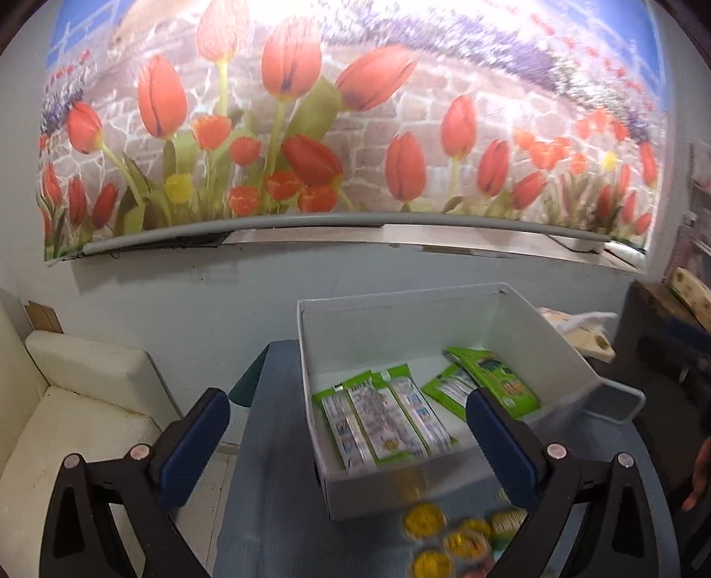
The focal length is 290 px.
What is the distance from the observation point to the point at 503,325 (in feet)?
1.215

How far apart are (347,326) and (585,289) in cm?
54.0

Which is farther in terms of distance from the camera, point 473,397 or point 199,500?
point 199,500

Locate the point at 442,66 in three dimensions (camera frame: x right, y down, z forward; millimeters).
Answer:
(120, -306, 293)

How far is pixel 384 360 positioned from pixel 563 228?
0.430 metres

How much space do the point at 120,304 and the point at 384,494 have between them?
2.109ft

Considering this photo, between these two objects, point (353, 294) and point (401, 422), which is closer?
point (401, 422)

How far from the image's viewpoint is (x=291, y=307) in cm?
49.9

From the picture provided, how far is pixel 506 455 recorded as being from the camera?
0.229ft

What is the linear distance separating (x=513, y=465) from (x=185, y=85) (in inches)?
18.93

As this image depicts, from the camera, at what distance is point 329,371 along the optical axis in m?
0.372

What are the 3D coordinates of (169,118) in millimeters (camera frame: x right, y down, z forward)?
(-258, -247, 290)

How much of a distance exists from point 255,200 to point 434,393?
13.76 inches

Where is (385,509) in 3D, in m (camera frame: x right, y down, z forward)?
(0.030, 0.202, 0.208)

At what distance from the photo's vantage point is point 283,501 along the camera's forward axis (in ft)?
0.708

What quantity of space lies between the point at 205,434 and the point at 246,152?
0.364m

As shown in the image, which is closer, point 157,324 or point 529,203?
point 529,203

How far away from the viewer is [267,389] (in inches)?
13.55

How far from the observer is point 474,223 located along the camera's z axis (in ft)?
1.383

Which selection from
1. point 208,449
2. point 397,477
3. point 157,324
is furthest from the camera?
point 157,324

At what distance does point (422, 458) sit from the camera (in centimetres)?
15.7

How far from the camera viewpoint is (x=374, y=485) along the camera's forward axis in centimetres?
16.1

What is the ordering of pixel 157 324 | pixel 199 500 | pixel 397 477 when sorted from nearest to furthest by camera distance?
pixel 397 477
pixel 157 324
pixel 199 500
